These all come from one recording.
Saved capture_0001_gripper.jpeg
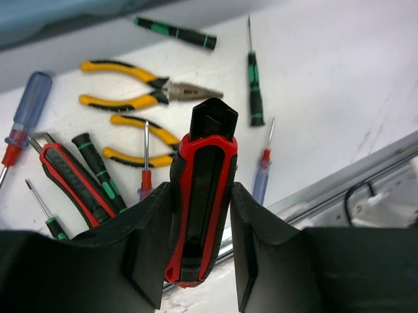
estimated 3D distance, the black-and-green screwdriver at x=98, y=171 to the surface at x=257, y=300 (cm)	25
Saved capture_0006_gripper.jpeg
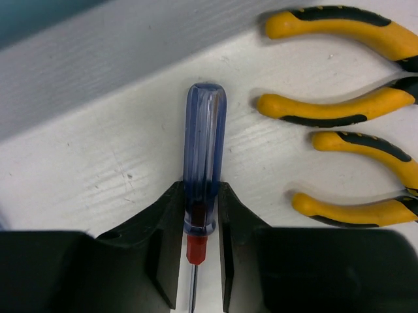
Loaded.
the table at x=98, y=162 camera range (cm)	14
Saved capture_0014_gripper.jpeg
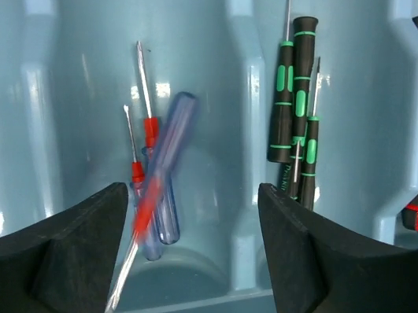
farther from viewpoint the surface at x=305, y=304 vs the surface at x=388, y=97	surface at x=388, y=97
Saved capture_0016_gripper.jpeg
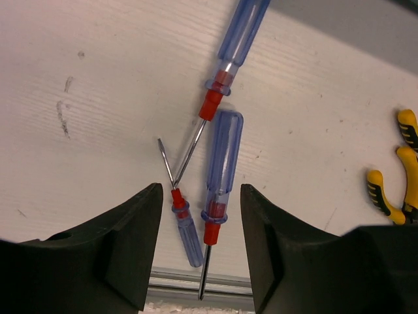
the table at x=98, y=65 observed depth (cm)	18
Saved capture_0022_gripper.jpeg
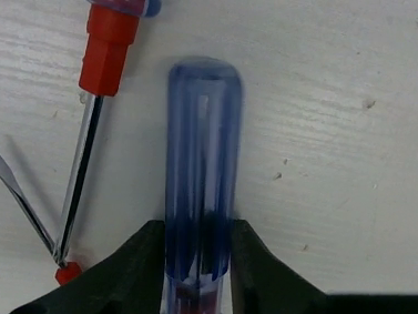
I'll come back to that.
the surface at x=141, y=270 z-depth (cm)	10
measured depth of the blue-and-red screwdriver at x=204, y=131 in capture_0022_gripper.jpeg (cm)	12
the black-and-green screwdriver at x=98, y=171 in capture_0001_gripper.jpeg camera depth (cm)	28
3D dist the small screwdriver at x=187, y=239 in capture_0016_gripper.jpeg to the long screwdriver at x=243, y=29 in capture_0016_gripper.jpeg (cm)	17
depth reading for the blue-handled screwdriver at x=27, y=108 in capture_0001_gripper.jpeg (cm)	26
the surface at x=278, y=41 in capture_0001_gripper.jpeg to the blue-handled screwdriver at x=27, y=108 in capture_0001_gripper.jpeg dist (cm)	31
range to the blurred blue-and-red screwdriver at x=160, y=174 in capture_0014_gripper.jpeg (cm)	23
